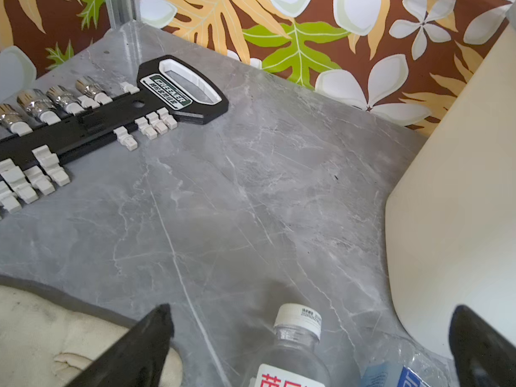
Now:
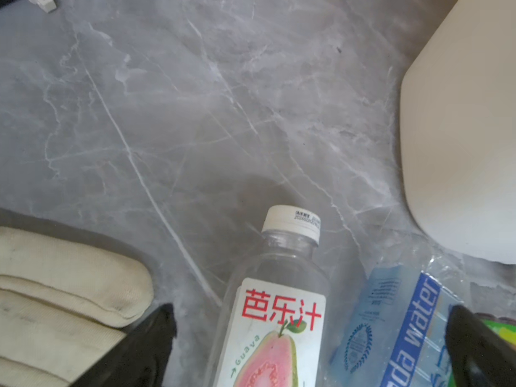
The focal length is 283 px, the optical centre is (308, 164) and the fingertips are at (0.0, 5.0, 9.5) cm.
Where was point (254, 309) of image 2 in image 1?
out of view
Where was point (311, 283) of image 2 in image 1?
[314, 373]
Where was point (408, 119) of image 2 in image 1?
[391, 235]
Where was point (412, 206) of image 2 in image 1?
[398, 309]
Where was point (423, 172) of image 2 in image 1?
[404, 280]
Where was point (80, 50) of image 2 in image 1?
[149, 177]
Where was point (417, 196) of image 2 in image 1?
[400, 299]
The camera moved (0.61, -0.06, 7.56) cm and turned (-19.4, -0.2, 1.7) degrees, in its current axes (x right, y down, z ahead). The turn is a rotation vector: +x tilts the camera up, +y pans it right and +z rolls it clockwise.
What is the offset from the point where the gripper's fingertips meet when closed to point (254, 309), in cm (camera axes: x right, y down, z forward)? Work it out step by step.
Same point in image 1: out of view, so can't triangulate
Depth by eye ≈ 15.7 cm
Right of the camera ≈ -3.0 cm
Down from the camera ≈ 7.5 cm
Offset = (right, down, depth) - fingertips = (-3.0, 7.5, 15.7) - (0.0, 5.0, 9.5) = (-3.0, 2.5, 6.2) cm
Between the fingers? no
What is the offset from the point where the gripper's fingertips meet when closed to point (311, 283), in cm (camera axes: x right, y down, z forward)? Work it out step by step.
Same point in image 1: (314, 373)
Lens distortion: small, but non-square pixels can throw off triangulation
Depth by eye ≈ 17.2 cm
Right of the camera ≈ 0.2 cm
Down from the camera ≈ 6.8 cm
Offset = (right, down, depth) - fingertips = (0.2, 6.8, 17.2) - (0.0, 5.0, 9.5) = (0.2, 1.8, 7.7) cm
Between the fingers? no
